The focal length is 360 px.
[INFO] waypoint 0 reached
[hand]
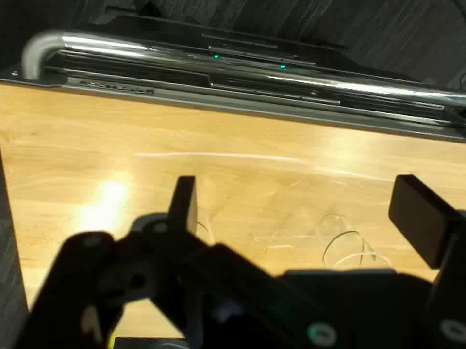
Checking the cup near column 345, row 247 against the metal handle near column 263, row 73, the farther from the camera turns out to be the cup.
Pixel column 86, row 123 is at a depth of 18 inches.
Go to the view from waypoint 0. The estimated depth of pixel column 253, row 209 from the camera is 21 inches.
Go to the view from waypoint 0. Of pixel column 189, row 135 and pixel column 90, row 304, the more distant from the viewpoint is pixel column 189, row 135.
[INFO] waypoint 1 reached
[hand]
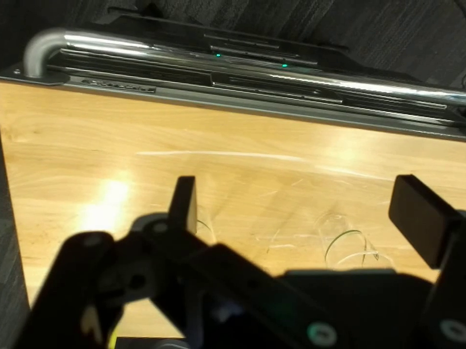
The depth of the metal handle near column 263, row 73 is 19 inches.
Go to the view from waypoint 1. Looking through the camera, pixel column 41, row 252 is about 21 inches away.
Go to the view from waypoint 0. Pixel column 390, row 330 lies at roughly 3 inches from the camera.
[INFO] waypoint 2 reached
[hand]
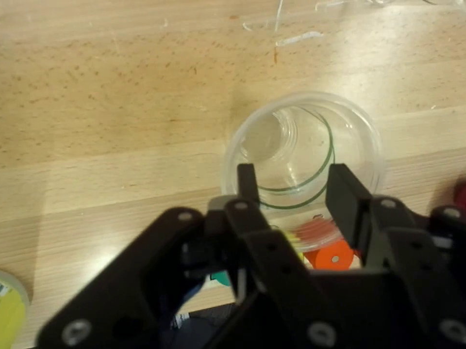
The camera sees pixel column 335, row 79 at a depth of 12 inches.
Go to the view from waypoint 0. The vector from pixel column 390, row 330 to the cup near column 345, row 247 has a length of 21 inches.
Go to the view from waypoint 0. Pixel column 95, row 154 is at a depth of 18 inches.
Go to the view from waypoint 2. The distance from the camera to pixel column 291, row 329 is 3 inches.
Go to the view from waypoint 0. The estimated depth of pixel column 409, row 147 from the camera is 20 inches.
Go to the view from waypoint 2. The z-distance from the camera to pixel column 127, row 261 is 4 inches.
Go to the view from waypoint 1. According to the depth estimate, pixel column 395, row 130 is 19 inches from the camera.
